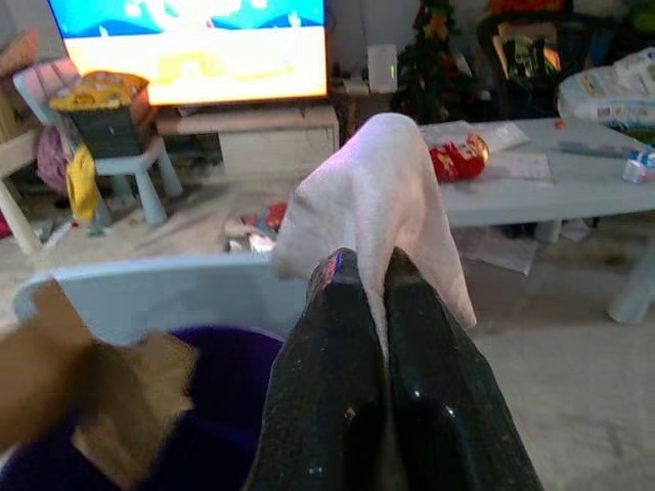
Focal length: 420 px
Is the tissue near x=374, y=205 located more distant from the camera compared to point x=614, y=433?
nope
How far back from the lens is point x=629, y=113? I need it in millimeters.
1338 millimeters
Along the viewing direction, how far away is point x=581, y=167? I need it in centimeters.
100.7 centimeters
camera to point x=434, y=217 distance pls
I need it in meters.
0.116 meters
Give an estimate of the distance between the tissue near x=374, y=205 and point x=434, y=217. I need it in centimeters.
3.9 centimeters
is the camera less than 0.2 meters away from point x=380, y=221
yep
